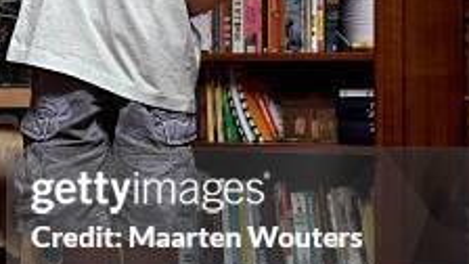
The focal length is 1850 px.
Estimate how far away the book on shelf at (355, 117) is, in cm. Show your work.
Edge pixels: (355, 88), (355, 146)
Actual size ≈ 12.6 cm
Size in the image = 146 - 88 = 58 px
Depth = focal length × actual size / size in the image = 1850 × 12.6 / 58 = 401.9 cm
